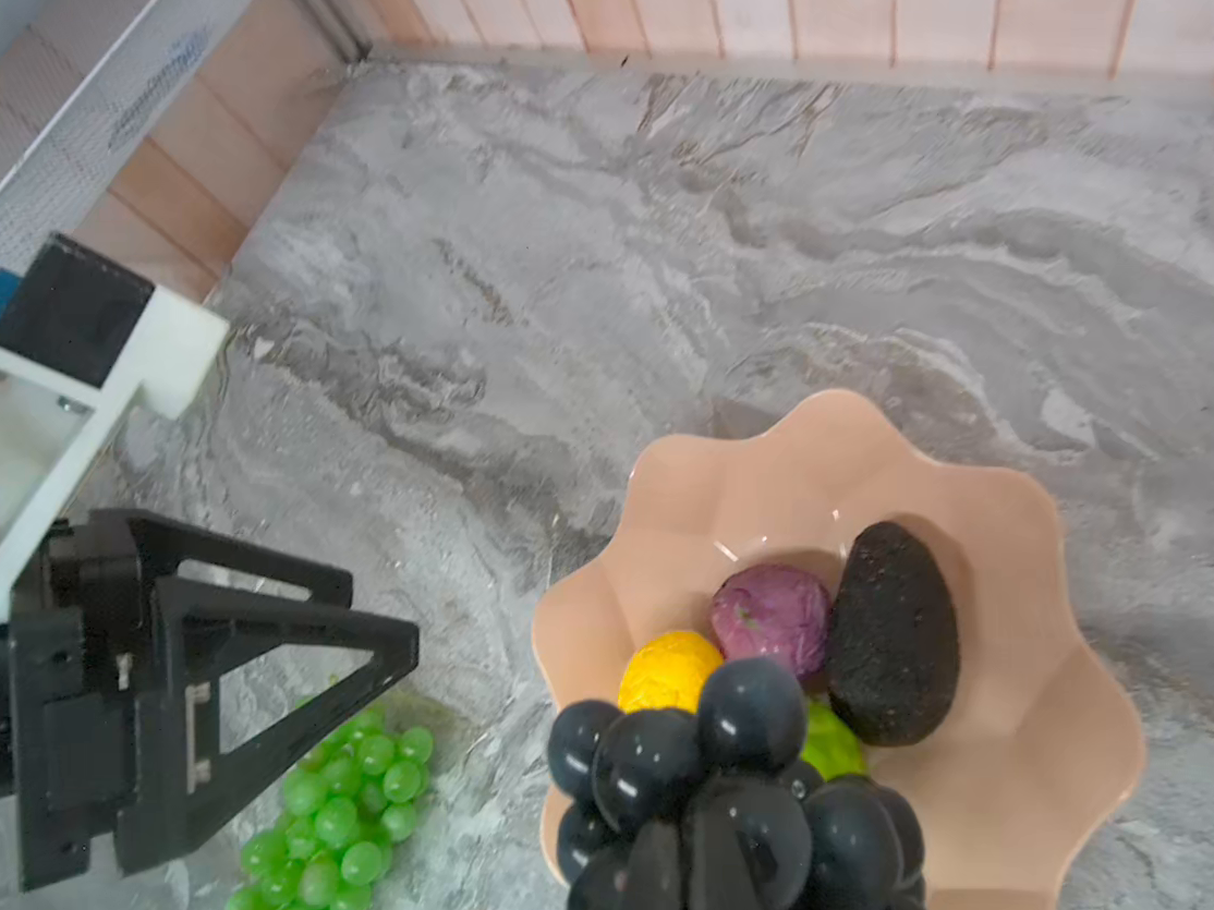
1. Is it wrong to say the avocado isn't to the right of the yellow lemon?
yes
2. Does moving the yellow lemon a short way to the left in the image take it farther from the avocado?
yes
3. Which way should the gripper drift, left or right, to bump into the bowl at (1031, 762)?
right
